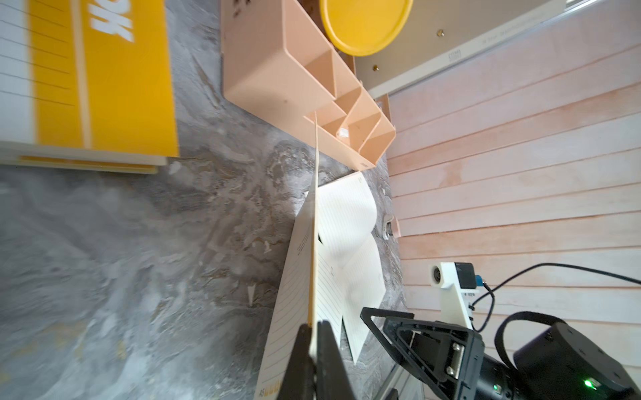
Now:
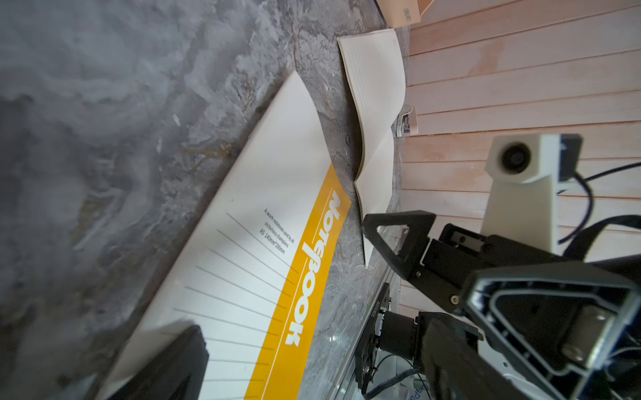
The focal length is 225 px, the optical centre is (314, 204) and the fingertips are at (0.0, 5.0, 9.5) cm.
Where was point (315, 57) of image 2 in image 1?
[286, 210]
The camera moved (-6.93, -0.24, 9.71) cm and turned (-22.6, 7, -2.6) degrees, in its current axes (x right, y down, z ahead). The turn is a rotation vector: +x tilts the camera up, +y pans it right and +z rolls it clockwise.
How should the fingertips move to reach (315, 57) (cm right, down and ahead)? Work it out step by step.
In image 1: (286, 210)
Lens distortion: small
With the camera's turn undone = (286, 210) rotated by (22.6, -7, 2.6) degrees = (256, 114)
Shift in x = 256 − 315 = -59 px
Pixels from centre = 256 − 314 = -58 px
Depth = (focal length × move right − pixels from centre × move ahead) ÷ shift = (225 × (-6.93) − (-58) × 9.71) ÷ (-59) = (-1559.25 − (-563.18)) ÷ (-59) = -996.07 ÷ (-59) = 16.9 cm
Right of the camera ≈ 0.1 cm
Down from the camera ≈ -10.4 cm
Offset = (right, down, depth) − fingertips = (0.1, -10.4, 16.9) − (0.0, 5.0, 9.5) = (0.1, -15.4, 7.4) cm
Between the fingers? no
